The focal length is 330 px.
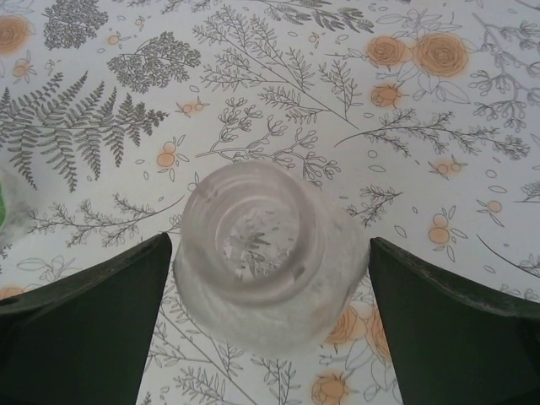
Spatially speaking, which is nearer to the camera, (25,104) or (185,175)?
(185,175)

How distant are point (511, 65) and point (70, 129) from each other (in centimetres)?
33.8

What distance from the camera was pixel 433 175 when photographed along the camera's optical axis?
0.226 metres

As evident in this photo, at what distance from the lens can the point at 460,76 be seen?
24.5 centimetres

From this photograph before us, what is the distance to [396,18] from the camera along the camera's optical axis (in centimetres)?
26.3

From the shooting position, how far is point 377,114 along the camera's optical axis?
24.1 centimetres

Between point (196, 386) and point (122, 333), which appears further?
point (196, 386)

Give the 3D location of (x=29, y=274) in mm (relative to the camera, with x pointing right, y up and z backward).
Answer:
(-166, -50, -226)

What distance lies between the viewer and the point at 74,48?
275 millimetres

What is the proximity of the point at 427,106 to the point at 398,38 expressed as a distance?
6.3 cm

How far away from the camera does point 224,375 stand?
20.1 cm

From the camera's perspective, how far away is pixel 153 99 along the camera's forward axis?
25.7 centimetres

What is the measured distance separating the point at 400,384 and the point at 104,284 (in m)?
0.101

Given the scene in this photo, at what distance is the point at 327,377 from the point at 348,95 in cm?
19.2

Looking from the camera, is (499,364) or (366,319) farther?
(366,319)

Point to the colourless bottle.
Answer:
(262, 278)

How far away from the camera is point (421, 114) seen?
239mm

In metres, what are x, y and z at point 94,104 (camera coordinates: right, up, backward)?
(-0.139, 0.076, -0.259)
